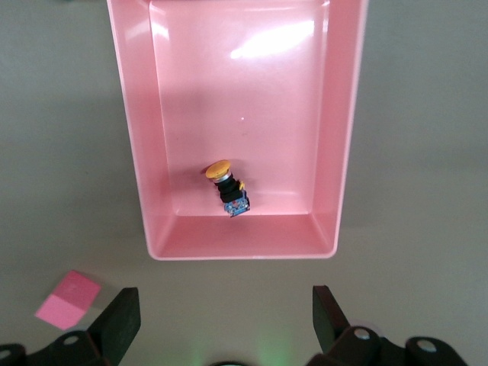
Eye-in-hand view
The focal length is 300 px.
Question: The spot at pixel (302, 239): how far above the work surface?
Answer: 6 centimetres

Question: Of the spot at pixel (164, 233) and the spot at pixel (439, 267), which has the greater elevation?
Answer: the spot at pixel (164, 233)

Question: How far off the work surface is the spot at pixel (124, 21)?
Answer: 7 centimetres

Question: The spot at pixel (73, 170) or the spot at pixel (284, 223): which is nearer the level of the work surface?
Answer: the spot at pixel (73, 170)

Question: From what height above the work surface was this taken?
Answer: 41 centimetres

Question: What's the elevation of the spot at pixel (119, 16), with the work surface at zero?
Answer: 8 centimetres

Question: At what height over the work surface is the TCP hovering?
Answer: 29 centimetres

